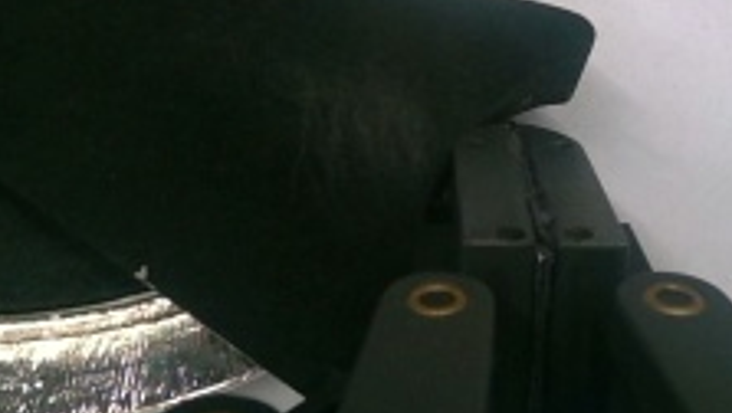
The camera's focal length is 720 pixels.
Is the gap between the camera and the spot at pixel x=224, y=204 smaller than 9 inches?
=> yep
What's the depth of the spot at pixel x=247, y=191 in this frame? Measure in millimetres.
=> ~97 millimetres
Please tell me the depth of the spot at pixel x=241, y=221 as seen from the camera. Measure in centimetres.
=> ~9.6 centimetres
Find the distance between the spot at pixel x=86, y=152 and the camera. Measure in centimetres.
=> ~10.1 centimetres
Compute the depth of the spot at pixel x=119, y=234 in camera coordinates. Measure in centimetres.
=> ~9.6 centimetres
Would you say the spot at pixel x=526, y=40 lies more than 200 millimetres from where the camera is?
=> nope
